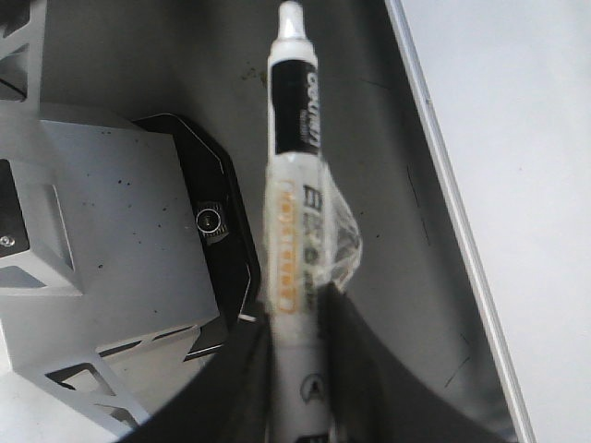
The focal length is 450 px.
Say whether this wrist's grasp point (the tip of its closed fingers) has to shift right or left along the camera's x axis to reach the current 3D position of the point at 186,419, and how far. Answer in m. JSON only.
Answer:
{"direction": "left", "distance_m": 0.018}

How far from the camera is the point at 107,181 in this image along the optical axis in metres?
0.647

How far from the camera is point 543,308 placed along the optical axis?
0.382 meters

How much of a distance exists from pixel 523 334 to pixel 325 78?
32.76 inches

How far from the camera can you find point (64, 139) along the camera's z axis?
0.588 meters

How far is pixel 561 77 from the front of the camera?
0.336 meters

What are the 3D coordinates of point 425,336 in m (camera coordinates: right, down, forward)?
(0.306, 0.290, 1.055)

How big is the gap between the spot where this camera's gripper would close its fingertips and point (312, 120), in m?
0.060

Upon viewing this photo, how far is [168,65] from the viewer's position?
1096 millimetres

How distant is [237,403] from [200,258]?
2.661 feet

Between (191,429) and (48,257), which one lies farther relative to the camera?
(48,257)

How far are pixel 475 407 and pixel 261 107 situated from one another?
85.2 centimetres

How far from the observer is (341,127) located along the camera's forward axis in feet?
3.601

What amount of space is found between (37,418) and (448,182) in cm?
43.0

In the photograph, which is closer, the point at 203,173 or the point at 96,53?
the point at 203,173

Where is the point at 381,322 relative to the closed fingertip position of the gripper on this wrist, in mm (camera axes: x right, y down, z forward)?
(204, 228, 945)

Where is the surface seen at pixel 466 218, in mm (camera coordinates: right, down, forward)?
(163, 7, 428)

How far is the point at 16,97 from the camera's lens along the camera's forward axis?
0.521 m

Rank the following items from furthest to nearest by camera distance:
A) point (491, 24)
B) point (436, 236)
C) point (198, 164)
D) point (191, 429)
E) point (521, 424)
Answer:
1. point (436, 236)
2. point (198, 164)
3. point (521, 424)
4. point (491, 24)
5. point (191, 429)

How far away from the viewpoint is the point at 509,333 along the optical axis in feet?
1.359

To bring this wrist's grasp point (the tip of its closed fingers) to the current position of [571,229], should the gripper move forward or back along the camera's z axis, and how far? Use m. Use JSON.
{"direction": "forward", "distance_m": 0.235}

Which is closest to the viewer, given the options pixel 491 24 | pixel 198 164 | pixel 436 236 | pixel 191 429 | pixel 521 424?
pixel 191 429

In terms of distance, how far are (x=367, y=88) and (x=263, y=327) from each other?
1072 mm

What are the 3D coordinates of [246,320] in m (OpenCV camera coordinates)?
(-0.010, 0.024, 0.101)

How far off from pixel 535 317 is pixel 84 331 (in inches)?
18.58

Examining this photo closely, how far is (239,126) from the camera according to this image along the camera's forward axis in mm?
1098

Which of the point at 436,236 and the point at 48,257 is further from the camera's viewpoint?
the point at 436,236
